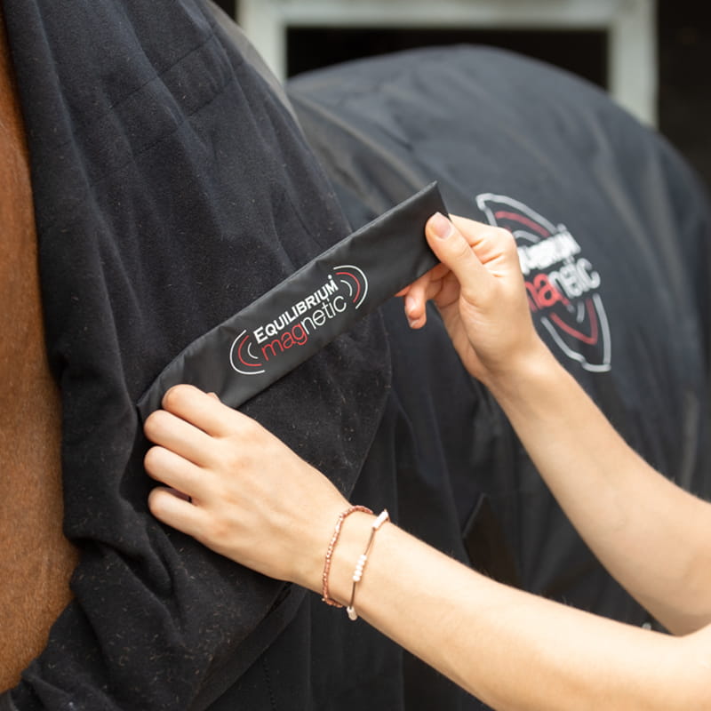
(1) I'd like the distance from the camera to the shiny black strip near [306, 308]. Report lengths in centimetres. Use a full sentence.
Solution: The shiny black strip near [306, 308] has a depth from the camera of 82.1 centimetres.
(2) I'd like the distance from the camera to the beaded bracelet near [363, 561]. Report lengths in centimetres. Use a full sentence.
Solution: The beaded bracelet near [363, 561] has a depth from the camera of 78.6 centimetres.
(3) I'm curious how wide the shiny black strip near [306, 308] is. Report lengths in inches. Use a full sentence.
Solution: The real-world width of the shiny black strip near [306, 308] is close to 1.5 inches.
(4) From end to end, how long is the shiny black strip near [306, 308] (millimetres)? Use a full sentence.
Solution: At full length, the shiny black strip near [306, 308] measures close to 191 millimetres.
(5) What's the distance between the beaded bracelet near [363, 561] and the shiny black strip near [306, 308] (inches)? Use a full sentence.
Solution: The 3D distance between the beaded bracelet near [363, 561] and the shiny black strip near [306, 308] comes to 5.3 inches.
